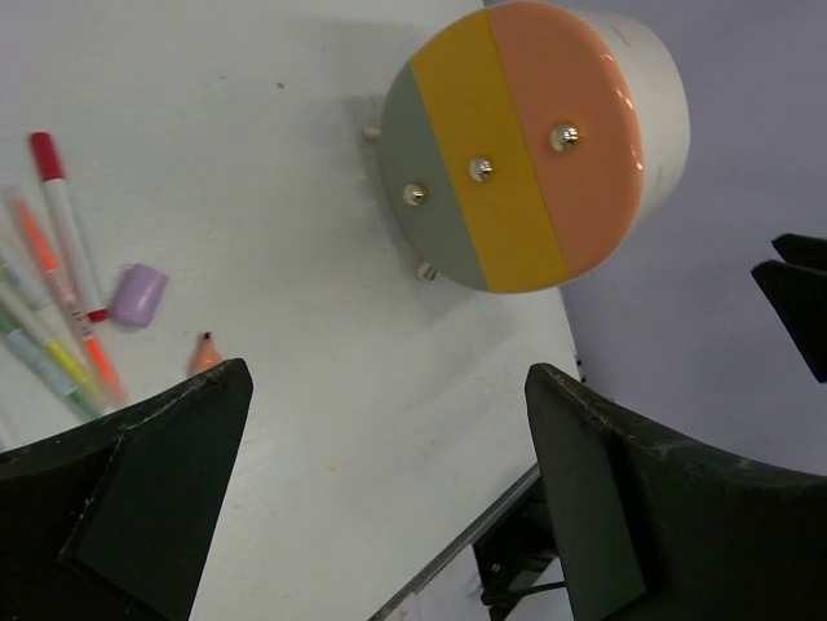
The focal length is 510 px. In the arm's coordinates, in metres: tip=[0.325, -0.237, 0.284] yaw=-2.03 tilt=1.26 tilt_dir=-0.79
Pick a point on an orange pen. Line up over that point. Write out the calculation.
Orange pen: pixel (75, 316)
Spot straight below the gripper: (115, 408)
Gap right in the picture ~ -0.032 m
Gap up in the picture ~ 0.056 m
Picture right, in the arm's axes = (cos(yaw), sin(yaw)) = (cos(-2.03), sin(-2.03)) = (-0.443, -0.896)
Picture up, in the arm's axes = (-sin(yaw), cos(yaw)) = (0.896, -0.443)
Move = gap right * picture right + gap up * picture up = -0.032 * (-0.443, -0.896) + 0.056 * (0.896, -0.443) = (0.064, 0.004) m
Goal = tip + move = (0.325, -0.237) + (0.064, 0.004) = (0.389, -0.233) m
Distance to move = sqrt(0.064**2 + 0.004**2) = 0.064 m
Already lined up (within 0.02 m)? 0.064 >= 0.02, so no
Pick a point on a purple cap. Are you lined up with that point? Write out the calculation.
Purple cap: pixel (142, 285)
Spot straight below the gripper: (115, 408)
Gap right in the picture ~ 0.002 m
Gap up in the picture ~ 0.081 m
Picture right, in the arm's axes = (cos(yaw), sin(yaw)) = (cos(-2.03), sin(-2.03)) = (-0.443, -0.896)
Picture up, in the arm's axes = (-sin(yaw), cos(yaw)) = (0.896, -0.443)
Move = gap right * picture right + gap up * picture up = 0.002 * (-0.443, -0.896) + 0.081 * (0.896, -0.443) = (0.072, -0.038) m
Goal = tip + move = (0.325, -0.237) + (0.072, -0.038) = (0.397, -0.275) m
Distance to move = sqrt(0.072**2 + (-0.038)**2) = 0.081 m
Lined up (within 0.02 m)? 0.081 >= 0.02, so no
